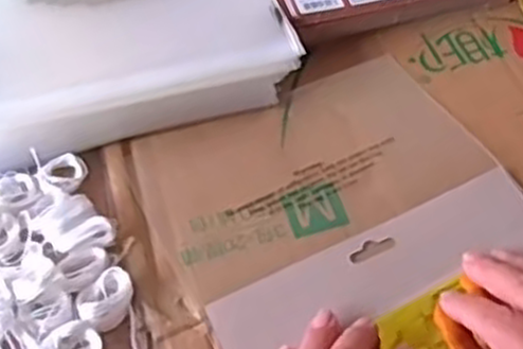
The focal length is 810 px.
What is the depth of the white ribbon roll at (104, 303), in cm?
42.6
